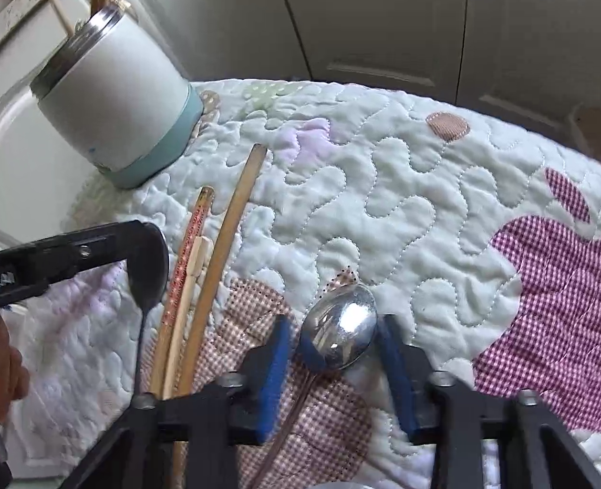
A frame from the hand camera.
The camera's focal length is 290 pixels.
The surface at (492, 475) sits 7.8 cm from the camera.
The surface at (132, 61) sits 14.2 cm from the camera.
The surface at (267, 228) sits 15.4 cm from the camera.
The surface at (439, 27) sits 48.3 cm from the camera.
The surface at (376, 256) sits 13.3 cm from the camera.
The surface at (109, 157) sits 17.5 cm from the camera.
